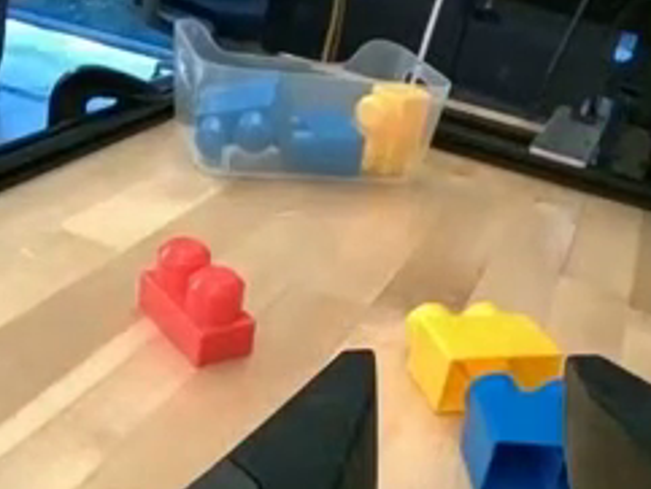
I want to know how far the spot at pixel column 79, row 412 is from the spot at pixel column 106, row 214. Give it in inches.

7.9 inches

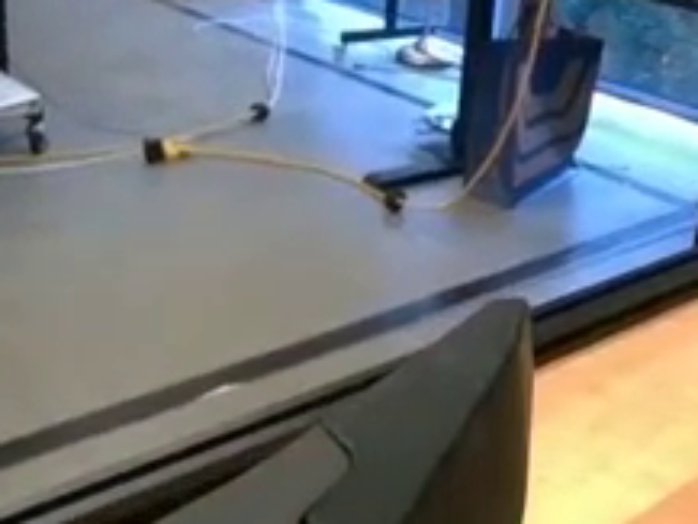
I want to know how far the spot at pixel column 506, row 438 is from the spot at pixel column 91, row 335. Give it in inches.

85.9 inches

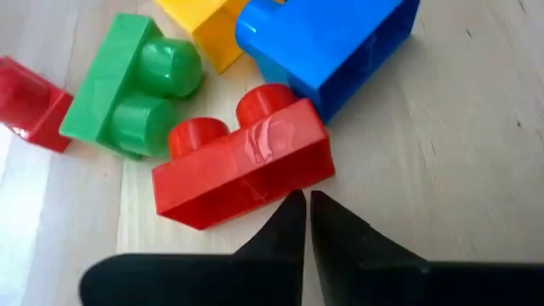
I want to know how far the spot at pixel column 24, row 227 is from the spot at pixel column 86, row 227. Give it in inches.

1.5 inches

